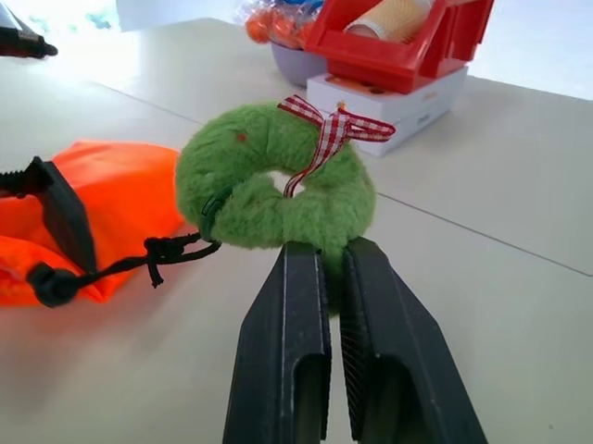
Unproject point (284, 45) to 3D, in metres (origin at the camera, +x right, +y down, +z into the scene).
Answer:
(-0.009, -0.215, 0.443)

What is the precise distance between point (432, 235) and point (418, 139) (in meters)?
0.17

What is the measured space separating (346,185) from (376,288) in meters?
0.04

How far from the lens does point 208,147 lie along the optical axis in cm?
10.3

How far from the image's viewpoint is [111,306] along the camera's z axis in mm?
213

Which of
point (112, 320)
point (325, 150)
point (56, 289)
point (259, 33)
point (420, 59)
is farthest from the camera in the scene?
point (259, 33)

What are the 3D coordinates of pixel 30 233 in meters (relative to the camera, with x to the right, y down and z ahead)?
(-0.140, 0.006, 0.193)

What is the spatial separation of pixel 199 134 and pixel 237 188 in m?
0.02

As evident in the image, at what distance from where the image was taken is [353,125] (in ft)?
0.34

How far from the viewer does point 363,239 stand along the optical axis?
0.301 feet

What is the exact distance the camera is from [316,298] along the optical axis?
6.9 centimetres

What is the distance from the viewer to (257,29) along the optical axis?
46.2 centimetres

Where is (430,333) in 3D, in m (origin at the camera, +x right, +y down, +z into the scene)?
(0.024, 0.020, 0.065)

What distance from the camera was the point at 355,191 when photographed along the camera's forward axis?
0.319ft

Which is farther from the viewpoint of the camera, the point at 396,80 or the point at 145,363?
the point at 396,80

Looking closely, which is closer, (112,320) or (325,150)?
(325,150)

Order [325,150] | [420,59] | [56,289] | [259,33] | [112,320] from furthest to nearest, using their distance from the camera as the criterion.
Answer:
[259,33], [420,59], [112,320], [56,289], [325,150]

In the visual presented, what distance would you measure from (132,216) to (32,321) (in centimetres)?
7.9

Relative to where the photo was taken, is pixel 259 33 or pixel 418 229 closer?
pixel 418 229

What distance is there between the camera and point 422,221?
28.4cm

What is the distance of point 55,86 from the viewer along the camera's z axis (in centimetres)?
52.3

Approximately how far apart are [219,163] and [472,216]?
0.25m
